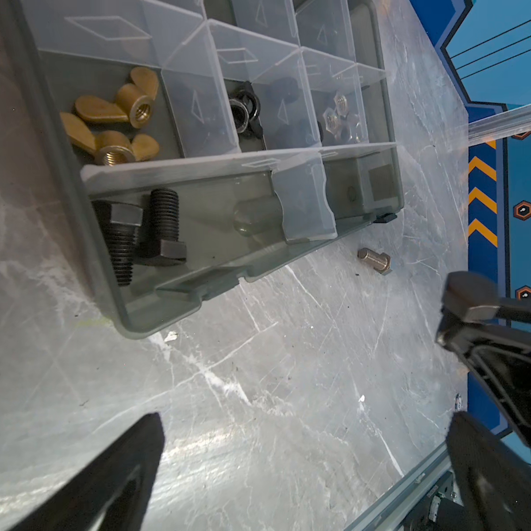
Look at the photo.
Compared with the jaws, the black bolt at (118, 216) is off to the left.
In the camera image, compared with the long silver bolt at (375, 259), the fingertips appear lower.
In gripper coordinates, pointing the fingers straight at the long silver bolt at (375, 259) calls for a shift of 8.6cm to the right and 7.1cm down.
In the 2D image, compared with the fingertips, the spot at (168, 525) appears lower.
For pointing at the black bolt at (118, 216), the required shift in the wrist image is up.
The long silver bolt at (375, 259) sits 35.7cm from the camera.
